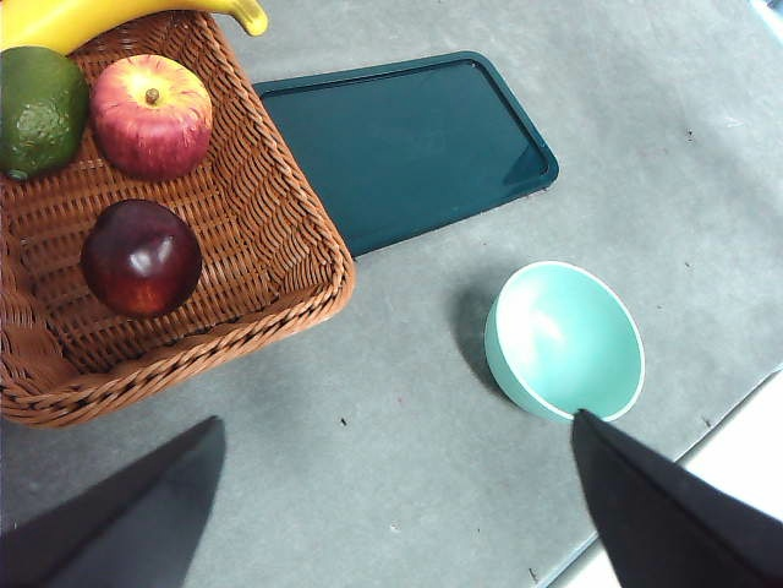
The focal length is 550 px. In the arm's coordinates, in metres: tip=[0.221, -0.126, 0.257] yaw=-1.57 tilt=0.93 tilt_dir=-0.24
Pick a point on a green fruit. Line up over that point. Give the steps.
Green fruit: pixel (44, 107)
Going straight down, the gripper lands at: (276, 550)
Offset right in the image: about -0.164 m
Offset up in the image: about 0.215 m
Image right, in the arm's axes = (cos(yaw), sin(yaw)) = (cos(-1.57), sin(-1.57)) = (0.001, -1.000)
Image up, in the arm's axes = (-sin(yaw), cos(yaw)) = (1.000, 0.001)
Move = offset right * image right + offset up * image up = -0.164 * (0.001, -1.000) + 0.215 * (1.000, 0.001) = (0.215, 0.164) m
Target = tip + move = (0.221, -0.126) + (0.215, 0.164) = (0.436, 0.038) m
Length of the move = sqrt(0.215^2 + 0.164^2) = 0.270 m
Lined up before moving (within 0.02 m)? 0.270 >= 0.02, so no
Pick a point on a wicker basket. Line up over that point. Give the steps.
Wicker basket: pixel (80, 361)
Going straight down, the gripper lands at: (276, 550)
Offset right in the image: about -0.123 m
Offset up in the image: about 0.092 m
Image right, in the arm's axes = (cos(yaw), sin(yaw)) = (cos(-1.57), sin(-1.57)) = (0.001, -1.000)
Image up, in the arm's axes = (-sin(yaw), cos(yaw)) = (1.000, 0.001)
Move = offset right * image right + offset up * image up = -0.123 * (0.001, -1.000) + 0.092 * (1.000, 0.001) = (0.092, 0.123) m
Target = tip + move = (0.221, -0.126) + (0.092, 0.123) = (0.313, -0.003) m
Length of the move = sqrt(0.092^2 + 0.123^2) = 0.154 m
Lined up before moving (within 0.02 m)? 0.154 >= 0.02, so no
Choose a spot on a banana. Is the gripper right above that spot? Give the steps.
Banana: pixel (61, 25)
Going straight down, the gripper lands at: (276, 550)
Offset right in the image: about -0.173 m
Offset up in the image: about 0.279 m
Image right, in the arm's axes = (cos(yaw), sin(yaw)) = (cos(-1.57), sin(-1.57)) = (0.001, -1.000)
Image up, in the arm's axes = (-sin(yaw), cos(yaw)) = (1.000, 0.001)
Move = offset right * image right + offset up * image up = -0.173 * (0.001, -1.000) + 0.279 * (1.000, 0.001) = (0.279, 0.173) m
Target = tip + move = (0.221, -0.126) + (0.279, 0.173) = (0.500, 0.047) m
Length of the move = sqrt(0.279^2 + 0.173^2) = 0.328 m
Lined up (within 0.02 m)? 0.328 >= 0.02, so no
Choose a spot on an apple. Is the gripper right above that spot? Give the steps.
Apple: pixel (151, 104)
Going straight down, the gripper lands at: (276, 550)
Offset right in the image: about -0.109 m
Offset up in the image: about 0.224 m
Image right, in the arm's axes = (cos(yaw), sin(yaw)) = (cos(-1.57), sin(-1.57)) = (0.001, -1.000)
Image up, in the arm's axes = (-sin(yaw), cos(yaw)) = (1.000, 0.001)
Move = offset right * image right + offset up * image up = -0.109 * (0.001, -1.000) + 0.224 * (1.000, 0.001) = (0.224, 0.109) m
Target = tip + move = (0.221, -0.126) + (0.224, 0.109) = (0.445, -0.017) m
Length of the move = sqrt(0.224^2 + 0.109^2) = 0.249 m
Lined up (within 0.02 m)? 0.249 >= 0.02, so no
